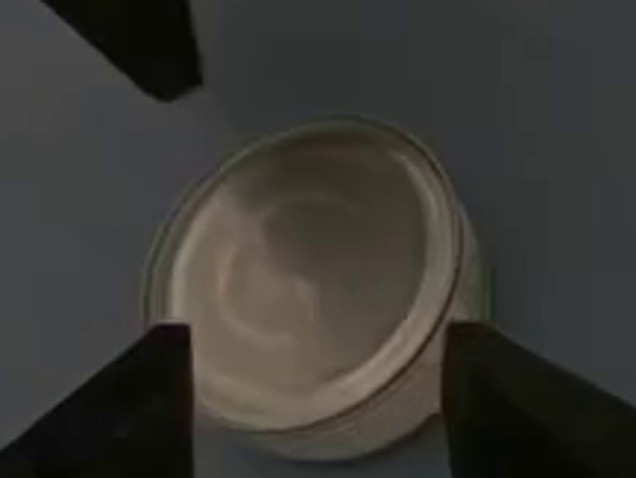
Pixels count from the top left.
the can near (315, 285) distance to camera - 23.5cm
nearer of the point at (555, 382) and the point at (139, 16) - The point at (555, 382)
further back: the point at (274, 89) or the point at (619, 80) - The point at (274, 89)
